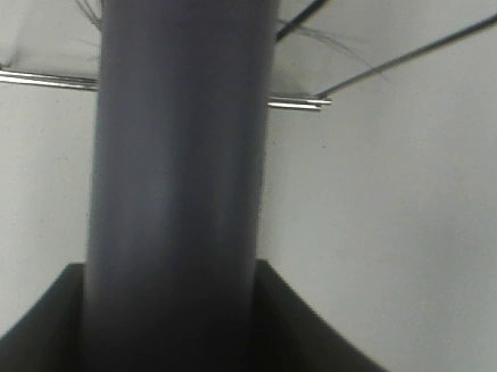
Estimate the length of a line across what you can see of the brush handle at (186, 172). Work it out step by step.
True span ≈ 3.3 cm
Endpoints: (94, 167), (261, 177)
Span in pixels = √((261 - 94)² + (177 - 167)²) = 167 px
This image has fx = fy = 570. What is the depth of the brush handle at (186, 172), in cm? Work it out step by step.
Distance from the camera = focal length × true span / span in pixels = 570 × 3.3 / 167 = 11.3 cm
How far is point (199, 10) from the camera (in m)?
0.102
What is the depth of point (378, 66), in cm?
21.4
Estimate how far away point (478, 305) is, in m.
0.216
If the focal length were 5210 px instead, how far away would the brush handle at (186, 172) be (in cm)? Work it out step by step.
Distance from the camera = focal length × true span / span in pixels = 5210 × 3.3 / 167 = 103.0 cm
